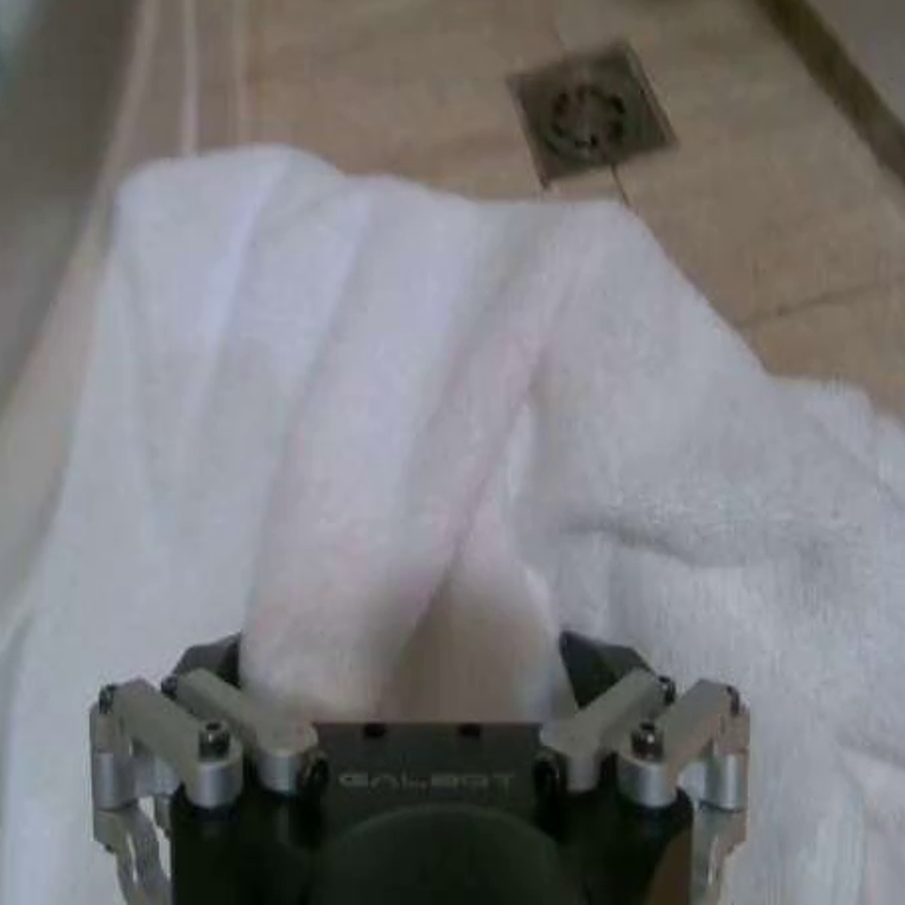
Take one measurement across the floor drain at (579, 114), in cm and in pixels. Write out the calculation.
True size: about 11.7 cm
Opposite edges: (527, 131), (652, 91)
Size in pixels = sqrt((652 - 527)^2 + (131 - 91)^2) = 131 px
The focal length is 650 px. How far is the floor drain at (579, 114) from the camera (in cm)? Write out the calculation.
Distance from the camera = focal length * true size / size in pixels = 650 * 11.7 / 131 = 58.1 cm
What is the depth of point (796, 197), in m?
0.509
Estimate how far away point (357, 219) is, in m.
0.290
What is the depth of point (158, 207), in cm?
29.8
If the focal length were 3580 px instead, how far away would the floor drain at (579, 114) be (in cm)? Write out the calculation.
Distance from the camera = focal length * true size / size in pixels = 3580 * 11.7 / 131 = 319.7 cm
